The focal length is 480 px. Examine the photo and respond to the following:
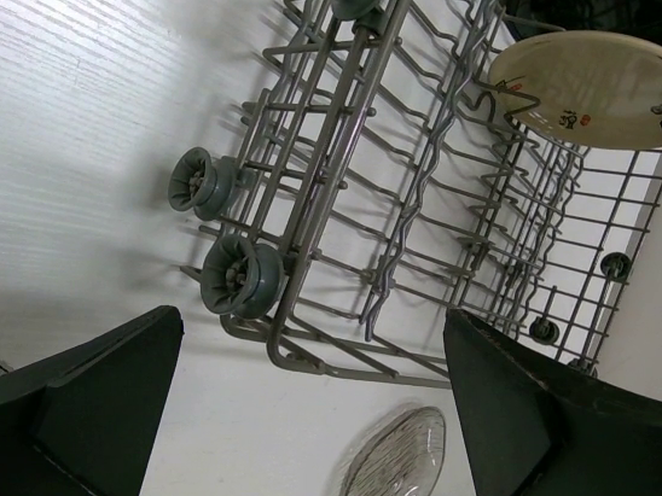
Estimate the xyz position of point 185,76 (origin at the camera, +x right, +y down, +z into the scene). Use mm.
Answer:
(-69, -82, 227)

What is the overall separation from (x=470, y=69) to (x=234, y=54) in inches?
8.01

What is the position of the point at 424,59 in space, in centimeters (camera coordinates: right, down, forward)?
(6.5, -13.1, 33.5)

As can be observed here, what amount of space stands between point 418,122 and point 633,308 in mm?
690

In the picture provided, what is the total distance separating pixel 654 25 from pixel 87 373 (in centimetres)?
44.2

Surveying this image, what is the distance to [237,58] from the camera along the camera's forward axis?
0.242 metres

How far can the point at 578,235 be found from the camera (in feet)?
1.937

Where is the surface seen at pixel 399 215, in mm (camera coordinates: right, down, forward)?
(51, -24, 357)

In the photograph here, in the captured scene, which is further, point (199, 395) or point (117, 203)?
point (199, 395)

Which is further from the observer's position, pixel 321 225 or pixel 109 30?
pixel 109 30

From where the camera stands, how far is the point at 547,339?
531 mm

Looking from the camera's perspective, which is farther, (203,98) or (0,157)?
(203,98)

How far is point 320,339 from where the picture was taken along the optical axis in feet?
1.102

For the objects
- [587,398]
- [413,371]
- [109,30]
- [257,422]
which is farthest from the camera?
[413,371]

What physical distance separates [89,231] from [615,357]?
0.887 m

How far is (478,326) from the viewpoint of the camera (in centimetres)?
12.1

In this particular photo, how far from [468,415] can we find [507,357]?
32mm

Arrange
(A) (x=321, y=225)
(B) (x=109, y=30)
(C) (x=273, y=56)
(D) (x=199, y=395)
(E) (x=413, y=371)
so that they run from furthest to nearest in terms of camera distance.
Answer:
(E) (x=413, y=371), (D) (x=199, y=395), (C) (x=273, y=56), (B) (x=109, y=30), (A) (x=321, y=225)

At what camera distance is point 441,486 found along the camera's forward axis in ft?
1.777

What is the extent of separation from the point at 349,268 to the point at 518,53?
19.7 cm

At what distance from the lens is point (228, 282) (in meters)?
0.172

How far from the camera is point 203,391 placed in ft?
0.915

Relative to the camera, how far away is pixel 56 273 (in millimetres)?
209
